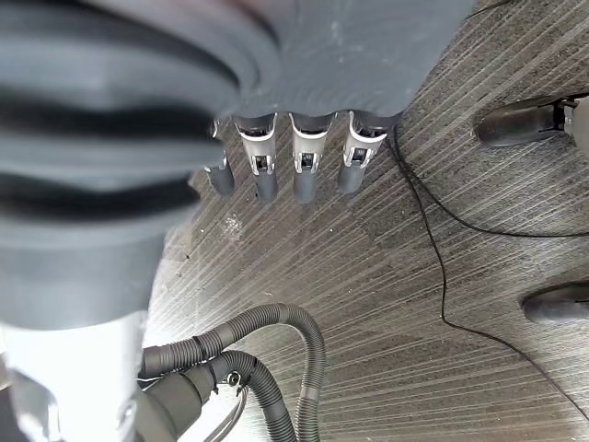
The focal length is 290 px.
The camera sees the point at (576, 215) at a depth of 487 mm.
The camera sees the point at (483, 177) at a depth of 539 mm.
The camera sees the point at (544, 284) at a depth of 547 mm.
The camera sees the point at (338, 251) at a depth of 783 mm.
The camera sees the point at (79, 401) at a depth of 70 mm.
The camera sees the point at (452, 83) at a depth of 514 mm.
